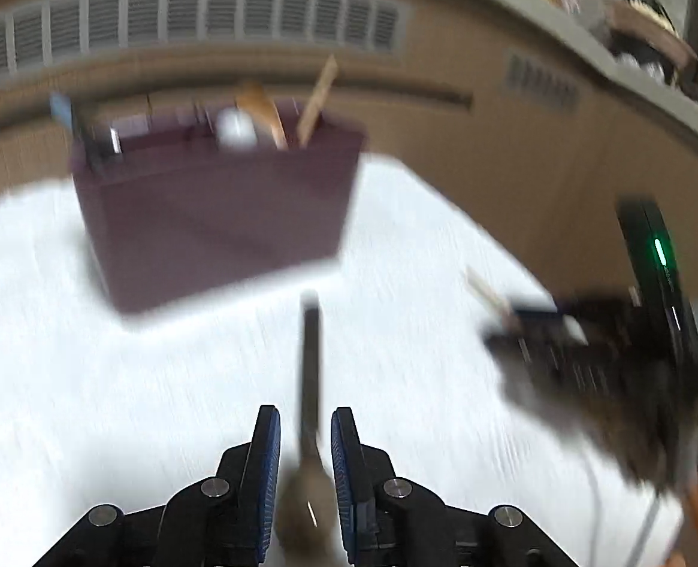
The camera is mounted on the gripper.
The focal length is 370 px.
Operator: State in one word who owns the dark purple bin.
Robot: Unknown
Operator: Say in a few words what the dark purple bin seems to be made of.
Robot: Probably plastic
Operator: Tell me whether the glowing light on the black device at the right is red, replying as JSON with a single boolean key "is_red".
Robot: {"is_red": false}
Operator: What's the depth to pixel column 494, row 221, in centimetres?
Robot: 73.0
